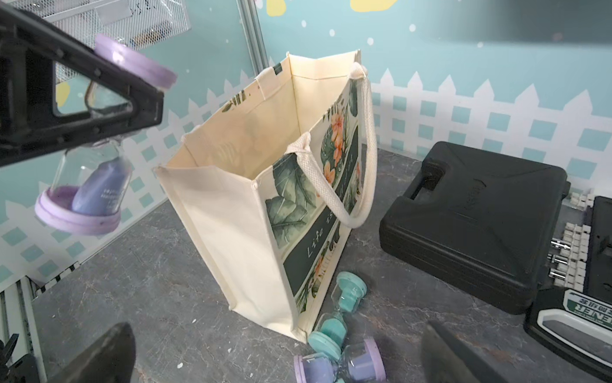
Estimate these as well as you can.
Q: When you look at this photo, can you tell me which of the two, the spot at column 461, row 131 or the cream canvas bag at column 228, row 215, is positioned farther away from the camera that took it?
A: the spot at column 461, row 131
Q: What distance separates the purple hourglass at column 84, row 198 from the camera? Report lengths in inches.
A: roughly 5.9 inches
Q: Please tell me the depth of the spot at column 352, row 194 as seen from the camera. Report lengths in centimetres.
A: roughly 49.1 centimetres
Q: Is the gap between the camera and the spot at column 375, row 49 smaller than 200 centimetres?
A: yes
